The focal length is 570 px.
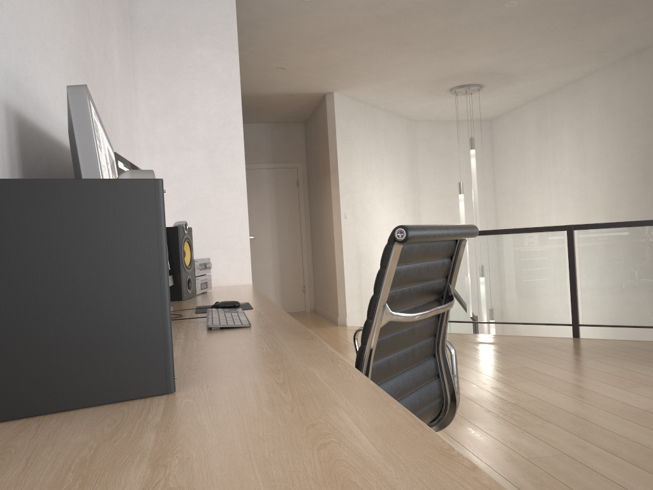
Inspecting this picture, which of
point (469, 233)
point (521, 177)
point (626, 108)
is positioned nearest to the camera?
point (469, 233)

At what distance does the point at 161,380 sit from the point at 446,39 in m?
4.79

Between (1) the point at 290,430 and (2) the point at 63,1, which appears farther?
(2) the point at 63,1

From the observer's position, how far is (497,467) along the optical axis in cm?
233

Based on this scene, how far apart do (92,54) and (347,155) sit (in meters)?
4.85

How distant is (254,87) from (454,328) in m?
3.62

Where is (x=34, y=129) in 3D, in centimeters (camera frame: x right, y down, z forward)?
(-65, -26, 125)

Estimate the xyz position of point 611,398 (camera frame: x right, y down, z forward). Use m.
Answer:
(1.60, 0.86, 3.18)

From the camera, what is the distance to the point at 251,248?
7896 mm

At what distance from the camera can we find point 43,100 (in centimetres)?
133

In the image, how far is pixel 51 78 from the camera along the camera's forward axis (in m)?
1.42

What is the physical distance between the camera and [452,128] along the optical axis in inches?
336

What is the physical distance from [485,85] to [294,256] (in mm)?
3383

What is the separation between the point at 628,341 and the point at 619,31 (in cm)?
273

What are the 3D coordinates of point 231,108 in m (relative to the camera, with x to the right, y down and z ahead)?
(-0.56, -0.80, 3.33)

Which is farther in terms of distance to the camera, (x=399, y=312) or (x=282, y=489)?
(x=399, y=312)

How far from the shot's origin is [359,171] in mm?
6927

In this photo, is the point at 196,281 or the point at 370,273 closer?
the point at 196,281

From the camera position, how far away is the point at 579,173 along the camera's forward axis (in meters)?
6.67

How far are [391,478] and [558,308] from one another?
503cm

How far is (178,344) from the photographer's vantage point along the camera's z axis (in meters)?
1.32

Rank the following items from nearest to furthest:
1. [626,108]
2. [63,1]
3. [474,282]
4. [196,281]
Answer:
[63,1]
[196,281]
[474,282]
[626,108]

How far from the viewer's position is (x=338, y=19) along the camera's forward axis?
14.4ft
